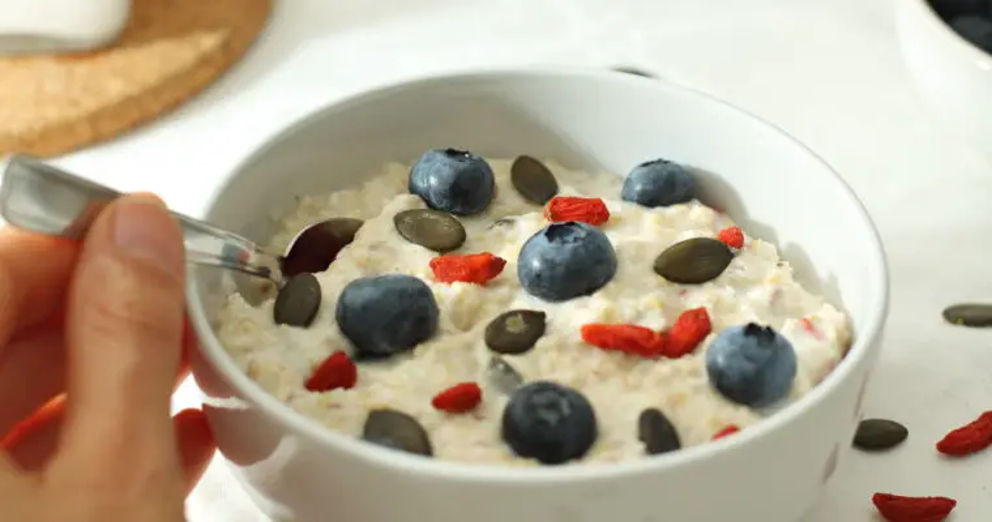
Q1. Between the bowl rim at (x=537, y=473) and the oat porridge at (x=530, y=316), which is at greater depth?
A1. The oat porridge.

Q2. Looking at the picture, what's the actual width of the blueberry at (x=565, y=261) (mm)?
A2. Close to 18 millimetres.

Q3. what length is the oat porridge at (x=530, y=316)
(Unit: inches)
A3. 4.5 inches, roughly.

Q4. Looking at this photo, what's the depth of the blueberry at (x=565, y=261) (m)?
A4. Maybe 0.297 metres.

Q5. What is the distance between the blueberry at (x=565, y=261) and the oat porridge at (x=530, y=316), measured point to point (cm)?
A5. I'd say 1.2 centimetres.

